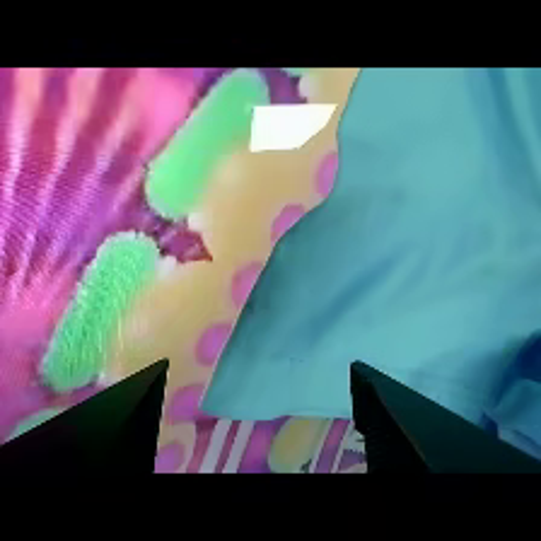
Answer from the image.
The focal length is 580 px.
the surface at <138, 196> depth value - 184 mm
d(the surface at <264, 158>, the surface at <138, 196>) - 50 mm
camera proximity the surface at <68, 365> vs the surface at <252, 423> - the surface at <68, 365>
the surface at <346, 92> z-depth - 218 mm
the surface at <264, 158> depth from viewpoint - 207 mm
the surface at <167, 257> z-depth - 199 mm
